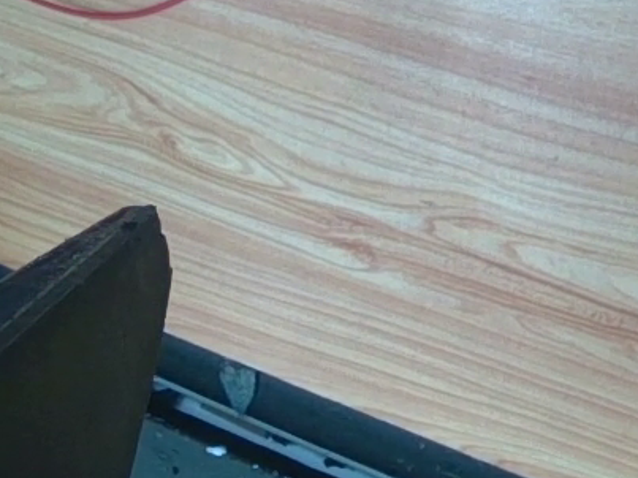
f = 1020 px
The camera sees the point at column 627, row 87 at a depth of 0.245 meters.
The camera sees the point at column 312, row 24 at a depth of 0.286 meters.
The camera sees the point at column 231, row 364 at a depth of 0.381 meters.
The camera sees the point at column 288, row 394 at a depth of 0.374 meters.
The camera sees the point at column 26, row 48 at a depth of 0.349 meters.
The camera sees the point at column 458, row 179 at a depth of 0.282 meters.
